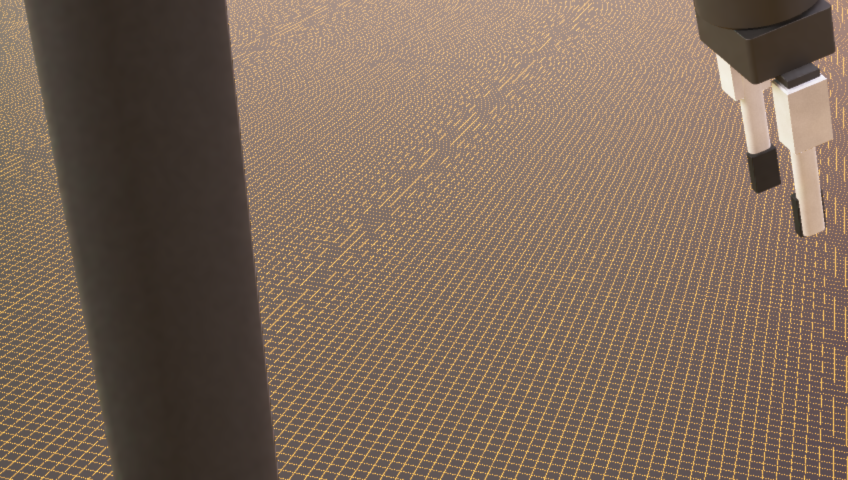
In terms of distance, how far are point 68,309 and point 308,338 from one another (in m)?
0.258

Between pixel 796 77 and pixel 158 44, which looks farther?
pixel 796 77

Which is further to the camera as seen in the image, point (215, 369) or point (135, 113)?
point (215, 369)

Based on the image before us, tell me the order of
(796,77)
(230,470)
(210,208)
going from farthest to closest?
1. (796,77)
2. (230,470)
3. (210,208)

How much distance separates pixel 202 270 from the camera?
39.7cm

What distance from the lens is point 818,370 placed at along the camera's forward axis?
1238mm

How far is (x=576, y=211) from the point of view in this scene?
162.2cm

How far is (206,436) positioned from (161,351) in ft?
0.126

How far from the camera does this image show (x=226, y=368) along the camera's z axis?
1.371ft

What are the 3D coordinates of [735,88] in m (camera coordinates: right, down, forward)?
(0.199, -0.097, 0.787)

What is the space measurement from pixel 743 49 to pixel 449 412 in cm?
52.5

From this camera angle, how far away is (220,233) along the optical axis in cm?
39.7

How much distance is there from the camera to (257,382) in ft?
1.428

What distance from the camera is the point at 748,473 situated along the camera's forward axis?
1056mm

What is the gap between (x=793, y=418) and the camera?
1.147 m

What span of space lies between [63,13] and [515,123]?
5.403ft

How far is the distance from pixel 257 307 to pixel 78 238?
6.7cm

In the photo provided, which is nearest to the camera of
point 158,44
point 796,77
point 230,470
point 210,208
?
point 158,44

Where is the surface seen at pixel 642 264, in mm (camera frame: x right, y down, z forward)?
(261, 29, 1468)

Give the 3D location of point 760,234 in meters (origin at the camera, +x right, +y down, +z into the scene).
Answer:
(0.431, -0.007, 1.577)

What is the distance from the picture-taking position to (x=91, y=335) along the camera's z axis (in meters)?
0.419

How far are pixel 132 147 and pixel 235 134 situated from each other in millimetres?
37
